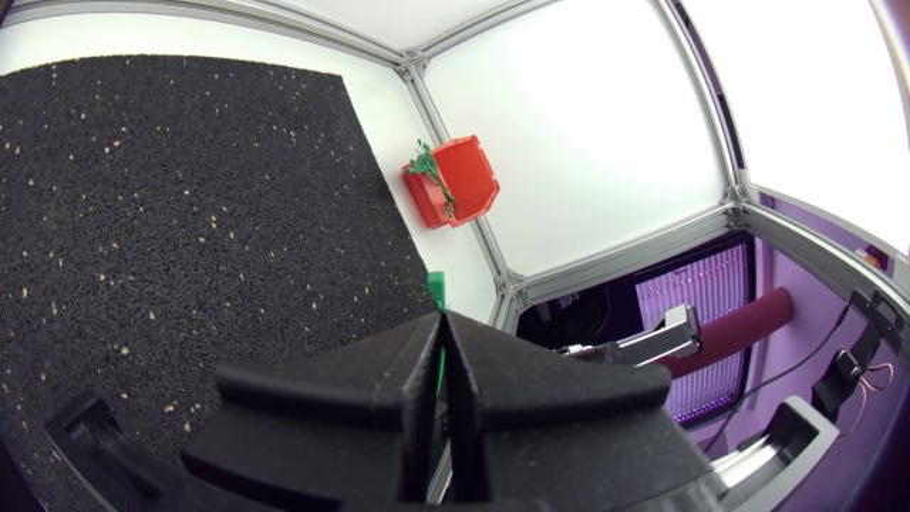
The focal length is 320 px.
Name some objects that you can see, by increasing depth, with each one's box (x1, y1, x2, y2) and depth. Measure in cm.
- green plastic plant: [407, 139, 455, 219]; 49.6 cm
- red plastic bin: [402, 135, 499, 229]; 74.9 cm

